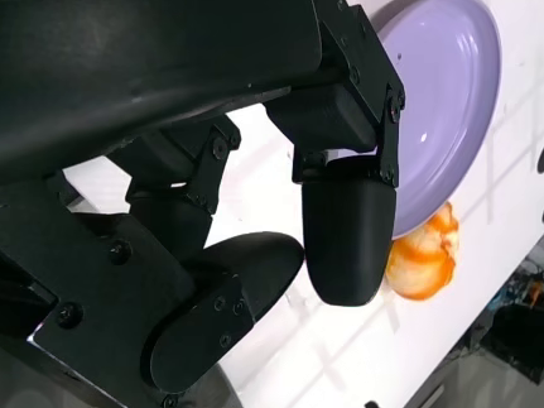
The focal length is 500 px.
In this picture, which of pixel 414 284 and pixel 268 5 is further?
pixel 414 284

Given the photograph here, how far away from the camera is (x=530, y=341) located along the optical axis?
2528 mm

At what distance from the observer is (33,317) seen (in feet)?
0.268

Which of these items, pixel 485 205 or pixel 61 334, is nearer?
pixel 61 334

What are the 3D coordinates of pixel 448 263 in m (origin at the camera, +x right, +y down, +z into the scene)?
(0.175, 0.059, 0.480)

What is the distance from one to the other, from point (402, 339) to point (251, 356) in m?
0.255

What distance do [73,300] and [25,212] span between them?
0.016 meters

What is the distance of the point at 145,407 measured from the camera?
0.092 m

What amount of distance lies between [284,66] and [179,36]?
22mm

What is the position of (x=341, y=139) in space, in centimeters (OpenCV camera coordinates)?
(1.8, -1.7, 12.9)

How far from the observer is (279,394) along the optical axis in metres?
0.471

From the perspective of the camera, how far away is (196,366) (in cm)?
9.9

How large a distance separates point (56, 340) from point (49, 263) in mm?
12

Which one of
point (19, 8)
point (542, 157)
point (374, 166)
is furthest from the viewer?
point (542, 157)

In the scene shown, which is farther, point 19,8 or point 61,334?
point 61,334

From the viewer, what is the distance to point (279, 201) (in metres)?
0.351

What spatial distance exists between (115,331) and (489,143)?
50.8 centimetres

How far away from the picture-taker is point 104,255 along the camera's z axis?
0.089 meters

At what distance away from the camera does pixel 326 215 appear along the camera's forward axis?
5.29 inches

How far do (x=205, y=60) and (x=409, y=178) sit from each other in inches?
15.10

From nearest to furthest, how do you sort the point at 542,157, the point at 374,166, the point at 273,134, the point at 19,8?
the point at 19,8, the point at 374,166, the point at 273,134, the point at 542,157

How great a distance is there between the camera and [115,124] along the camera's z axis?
6.8cm

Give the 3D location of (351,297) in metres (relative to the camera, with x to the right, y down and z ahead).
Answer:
(0.022, 0.026, 0.135)
